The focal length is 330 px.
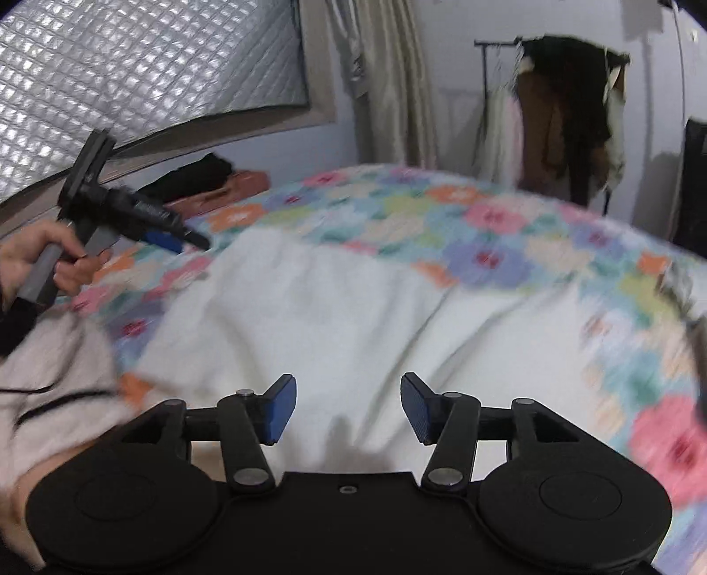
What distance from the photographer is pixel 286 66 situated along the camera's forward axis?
3.679 ft

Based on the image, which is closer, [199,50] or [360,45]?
[199,50]

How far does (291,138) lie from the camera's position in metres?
1.344

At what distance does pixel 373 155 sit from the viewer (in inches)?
62.48

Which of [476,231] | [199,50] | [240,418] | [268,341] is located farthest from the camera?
[199,50]

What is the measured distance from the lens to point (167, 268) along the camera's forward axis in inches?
24.35

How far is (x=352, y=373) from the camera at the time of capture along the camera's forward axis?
0.325m

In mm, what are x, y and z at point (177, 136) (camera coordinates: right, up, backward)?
(-637, 645, -999)

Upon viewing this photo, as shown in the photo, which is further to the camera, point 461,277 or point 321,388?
point 461,277

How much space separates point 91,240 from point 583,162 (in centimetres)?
127.8

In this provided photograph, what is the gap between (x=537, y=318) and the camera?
35.6 cm

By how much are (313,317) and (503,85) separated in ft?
3.651

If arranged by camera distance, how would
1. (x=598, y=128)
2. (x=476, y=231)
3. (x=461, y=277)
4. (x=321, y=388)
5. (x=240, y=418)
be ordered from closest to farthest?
(x=240, y=418), (x=321, y=388), (x=461, y=277), (x=476, y=231), (x=598, y=128)

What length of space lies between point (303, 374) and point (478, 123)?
1.551 metres

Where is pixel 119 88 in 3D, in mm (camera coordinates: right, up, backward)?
(-783, 754, -735)

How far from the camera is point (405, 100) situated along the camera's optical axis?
50.99 inches

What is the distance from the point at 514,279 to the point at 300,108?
50.98 inches

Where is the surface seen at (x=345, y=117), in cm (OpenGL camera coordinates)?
(-1.0, 96.7, -148.1)

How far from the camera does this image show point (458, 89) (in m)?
1.299

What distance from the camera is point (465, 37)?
1093 millimetres

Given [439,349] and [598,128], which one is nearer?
[439,349]

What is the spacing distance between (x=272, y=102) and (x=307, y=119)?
26.5cm

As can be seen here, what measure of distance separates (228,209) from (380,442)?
0.814 meters
